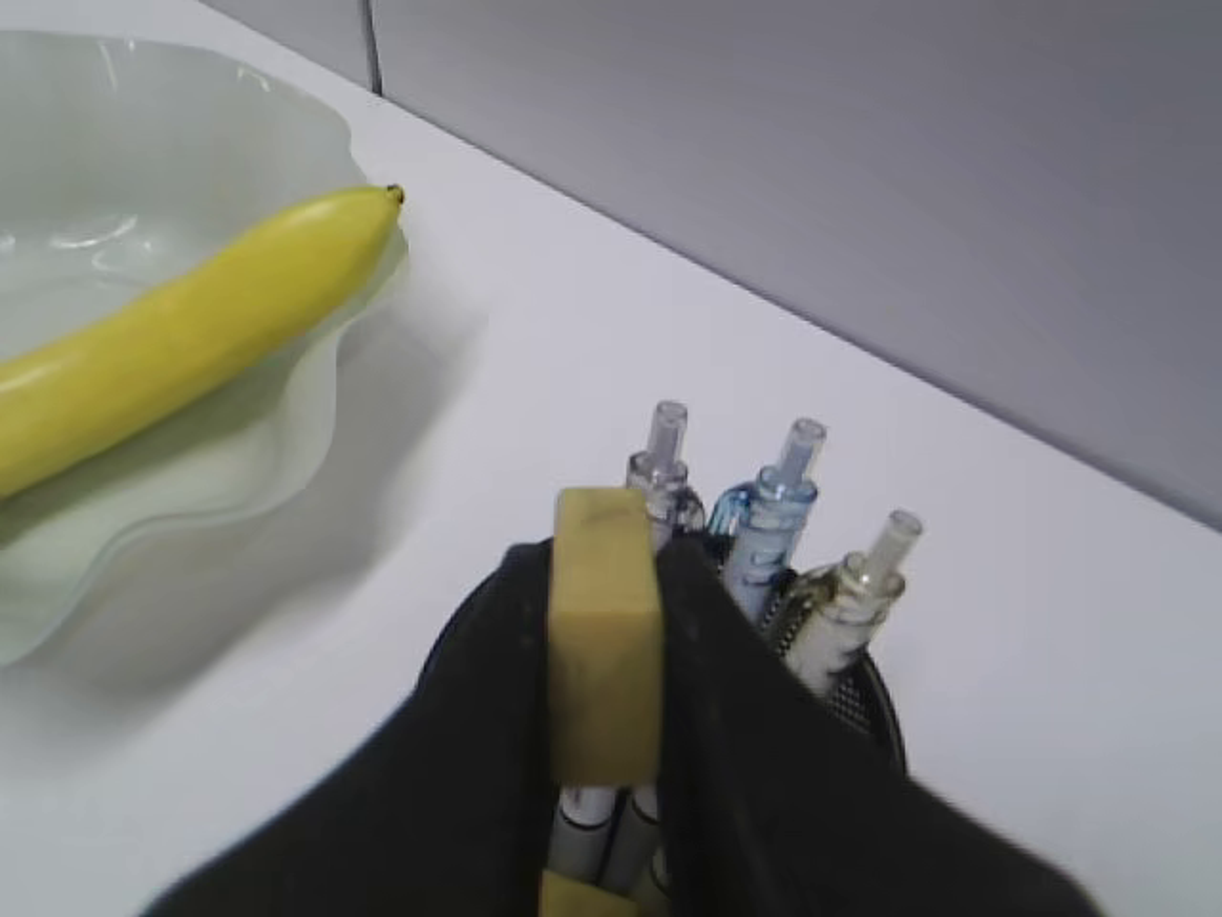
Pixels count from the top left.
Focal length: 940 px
* **the yellow eraser at 606,633 max extent:** 4 cm
* **the yellow eraser at 606,633 grip opening:** 1 cm
